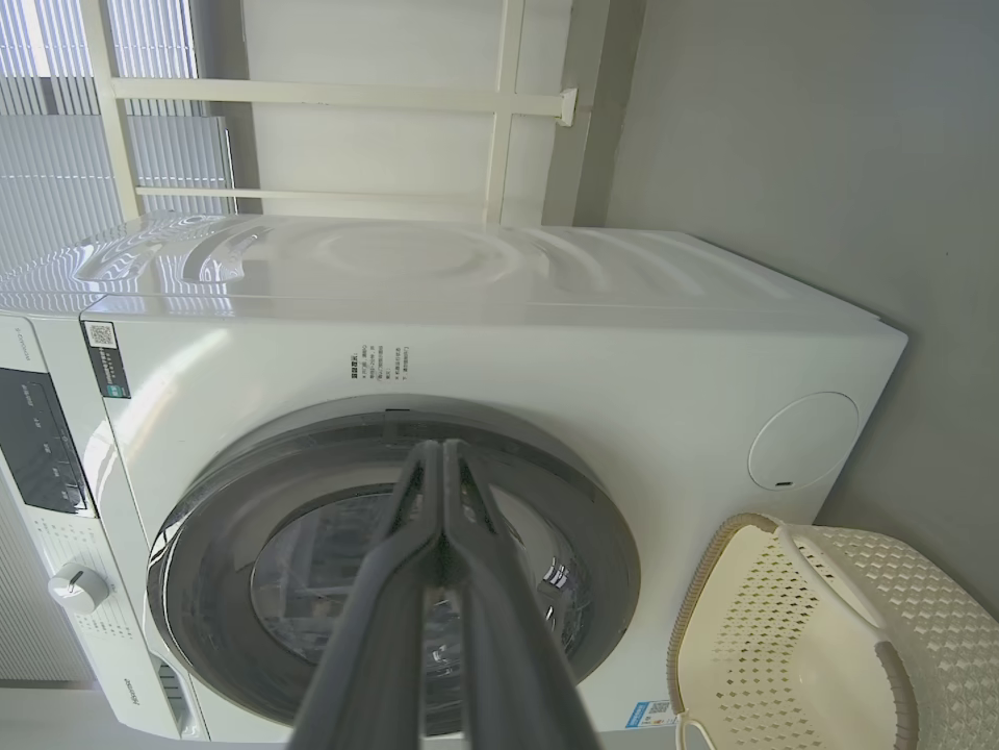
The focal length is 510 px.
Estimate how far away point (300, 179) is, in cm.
112.4
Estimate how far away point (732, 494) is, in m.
0.446
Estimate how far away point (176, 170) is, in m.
1.078
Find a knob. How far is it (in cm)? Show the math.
Position in the image: (76, 591)
Endpoints: (61, 567), (96, 606)
Size in the image = √((96 - 61)² + (606 - 567)²) = 52 px
Actual size ≈ 5.0 cm
Depth = focal length · actual size / size in the image = 510 · 5.0 / 52 = 49.0 cm
